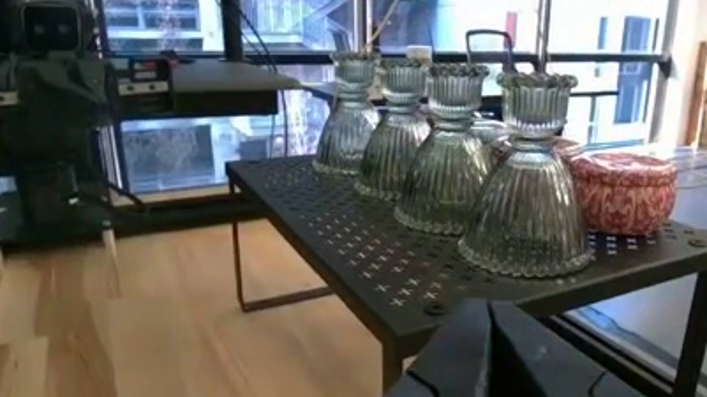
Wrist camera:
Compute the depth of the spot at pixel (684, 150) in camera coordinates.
Around 170.9 inches.
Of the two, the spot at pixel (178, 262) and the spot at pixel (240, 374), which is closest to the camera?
The spot at pixel (240, 374) is nearer.
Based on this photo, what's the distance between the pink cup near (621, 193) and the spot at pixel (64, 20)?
Roughly 19.4 inches in a straight line.
